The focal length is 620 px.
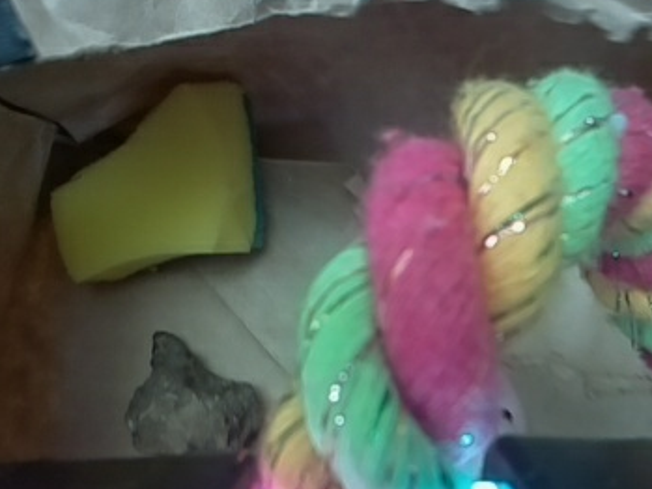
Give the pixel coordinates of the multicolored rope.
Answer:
[479,308]

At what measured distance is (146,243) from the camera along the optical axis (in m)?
0.230

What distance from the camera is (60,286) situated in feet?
0.814

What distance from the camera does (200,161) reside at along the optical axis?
227 mm

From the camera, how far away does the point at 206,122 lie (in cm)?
22.8

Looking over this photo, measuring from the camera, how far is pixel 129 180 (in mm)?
231
